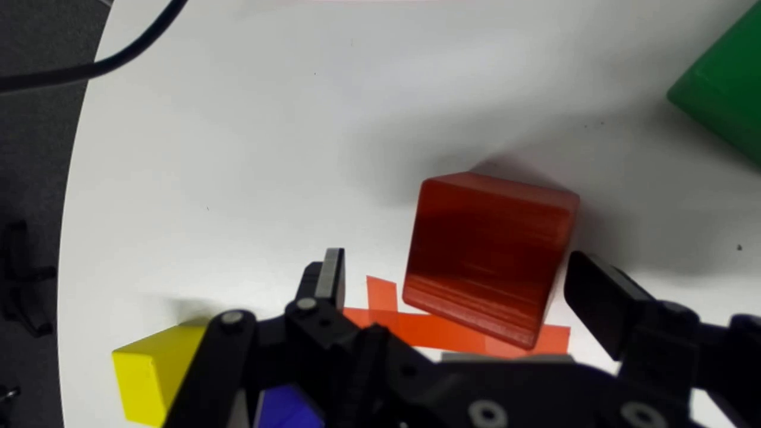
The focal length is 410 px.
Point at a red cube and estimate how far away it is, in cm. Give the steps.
Pixel: (490, 249)
Edge pixels: (411, 241), (557, 273)
Size in pixels = √((557 - 411)² + (273 - 241)²) = 149 px
Physical size ≈ 5.2 cm
Distance = focal length × physical size / size in pixels = 410 × 5.2 / 149 = 14.3 cm
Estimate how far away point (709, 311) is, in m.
0.150
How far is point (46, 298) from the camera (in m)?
2.108
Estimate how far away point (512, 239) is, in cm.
13.7
